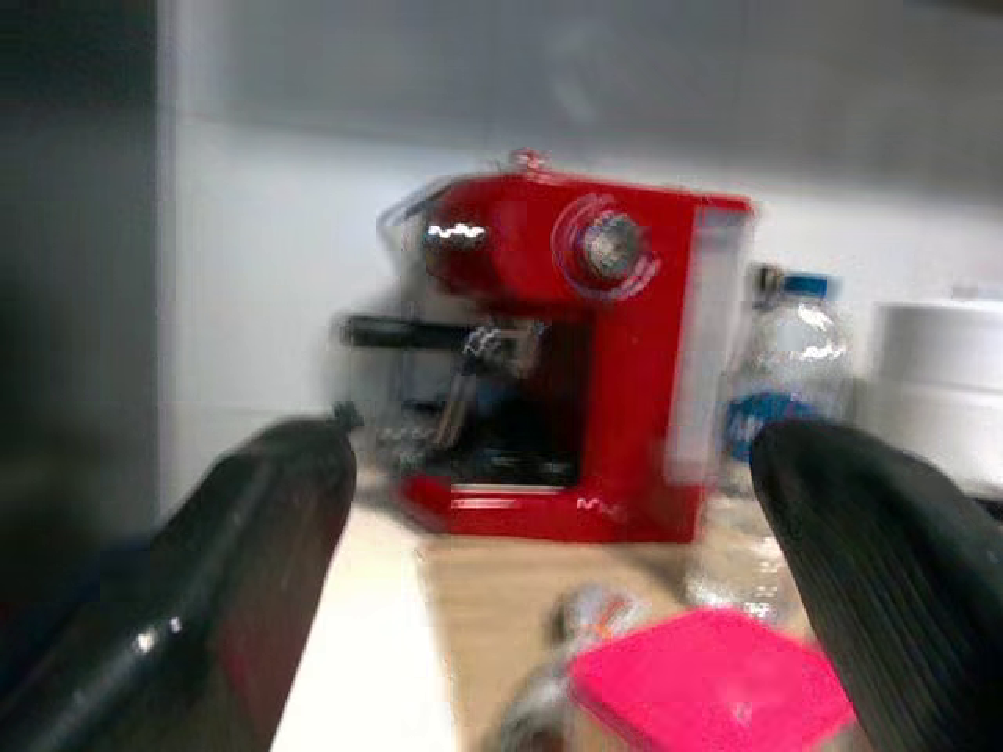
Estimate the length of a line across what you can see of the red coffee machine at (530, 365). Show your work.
Physical size ≈ 26.4 cm
Edges: (499, 535), (565, 174)
Size in the image = √((565 − 499)² + (535 − 174)²) = 367 px
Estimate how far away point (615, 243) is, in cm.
45.0
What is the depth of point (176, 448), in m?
0.62
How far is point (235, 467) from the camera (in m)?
0.07
